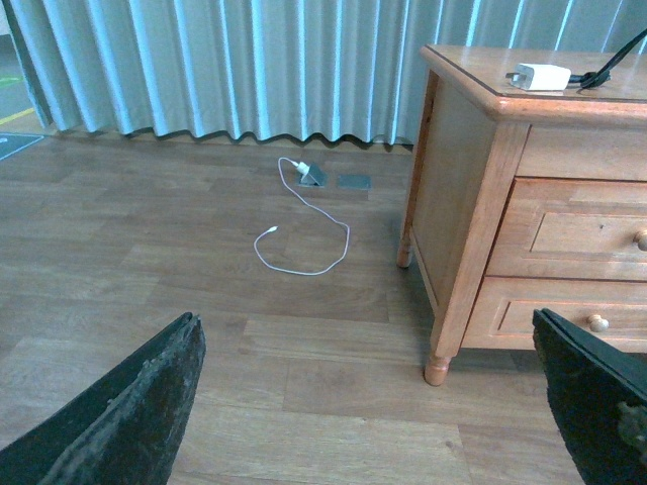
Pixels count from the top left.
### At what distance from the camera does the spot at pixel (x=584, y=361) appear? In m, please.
0.080 m

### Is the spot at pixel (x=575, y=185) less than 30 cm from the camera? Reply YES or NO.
NO

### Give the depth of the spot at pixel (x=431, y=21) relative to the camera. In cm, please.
157.9 cm

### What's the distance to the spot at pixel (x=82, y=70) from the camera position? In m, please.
1.677 m

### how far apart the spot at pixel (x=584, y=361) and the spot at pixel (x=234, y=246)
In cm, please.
107.8 cm

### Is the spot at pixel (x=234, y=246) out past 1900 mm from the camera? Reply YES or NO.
NO

